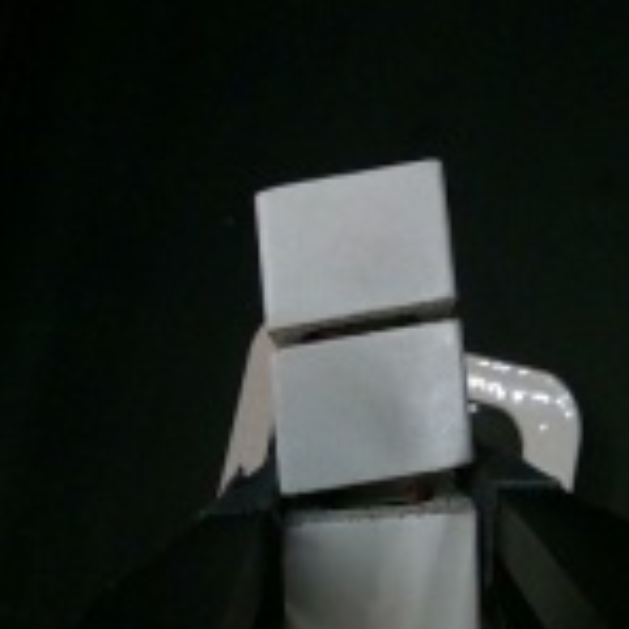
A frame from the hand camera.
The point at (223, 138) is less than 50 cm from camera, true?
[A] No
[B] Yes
B

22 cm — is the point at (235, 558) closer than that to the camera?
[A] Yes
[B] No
A

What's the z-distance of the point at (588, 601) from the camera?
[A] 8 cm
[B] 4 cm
A

